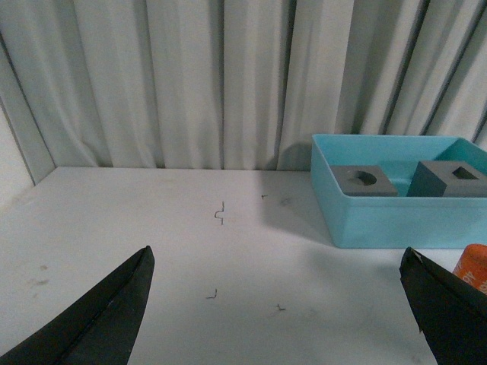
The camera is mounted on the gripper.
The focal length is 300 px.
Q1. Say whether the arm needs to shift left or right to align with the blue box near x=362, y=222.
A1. Right.

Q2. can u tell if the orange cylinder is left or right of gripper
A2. Right.

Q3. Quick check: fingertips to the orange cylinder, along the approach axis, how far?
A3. Around 7.3 in.

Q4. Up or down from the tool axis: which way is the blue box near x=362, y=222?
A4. Down.

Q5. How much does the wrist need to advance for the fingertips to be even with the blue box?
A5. Around 11.1 in.

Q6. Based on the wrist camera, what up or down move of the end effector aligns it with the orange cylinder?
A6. Down 7.7 in.

